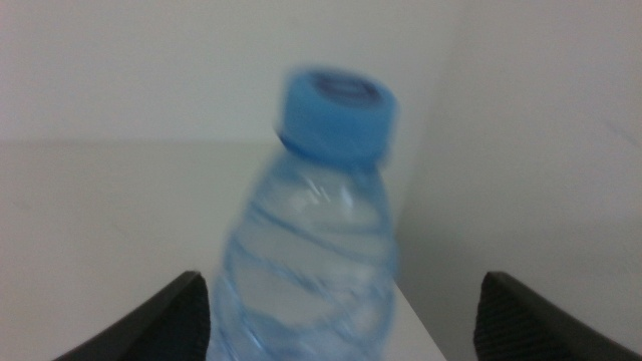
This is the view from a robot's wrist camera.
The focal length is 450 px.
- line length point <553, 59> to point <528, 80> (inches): 1.1
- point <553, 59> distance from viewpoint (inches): 14.2
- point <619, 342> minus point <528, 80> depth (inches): -3.1
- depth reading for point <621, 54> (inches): 12.2
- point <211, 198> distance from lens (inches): 14.3
